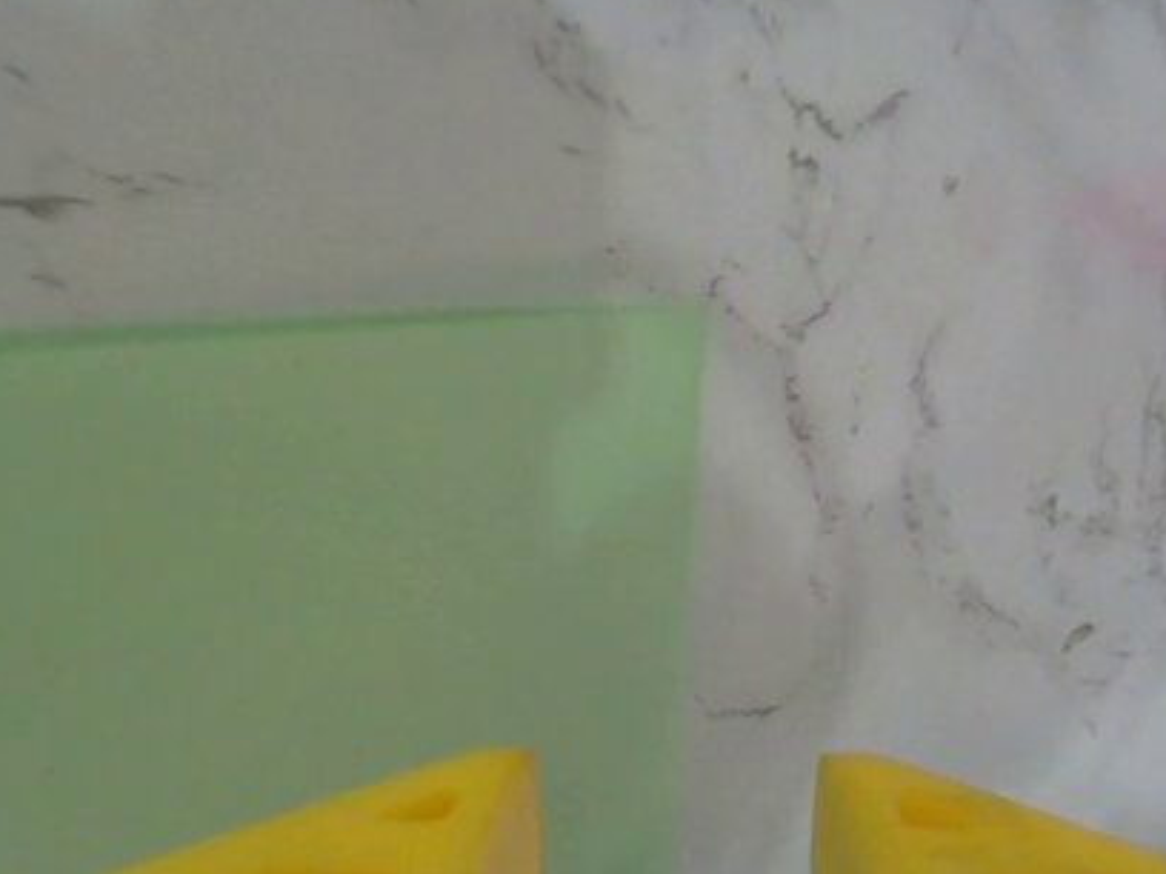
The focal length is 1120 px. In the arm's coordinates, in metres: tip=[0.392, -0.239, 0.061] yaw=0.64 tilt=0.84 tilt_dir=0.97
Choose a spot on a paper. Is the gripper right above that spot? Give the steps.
Paper: pixel (244, 606)
Where the gripper would land: (377, 640)
Offset right in the picture ≈ -0.014 m
Offset up in the picture ≈ 0.008 m
Picture right, in the arm's axes = (cos(yaw), sin(yaw)) = (cos(0.64), sin(0.64)) = (0.802, 0.597)
Picture up, in the arm's axes = (-sin(yaw), cos(yaw)) = (-0.597, 0.802)
Move = offset right · picture right + offset up · picture up = -0.014 · (0.802, 0.597) + 0.008 · (-0.597, 0.802) = (-0.016, -0.002) m
New position = tip + move = (0.392, -0.239) + (-0.016, -0.002) = (0.376, -0.241) m
Length of the move = √((-0.016)² + (-0.002)²) = 0.016 m
Lined up (within 0.02 m)? 0.016 < 0.02, so yes
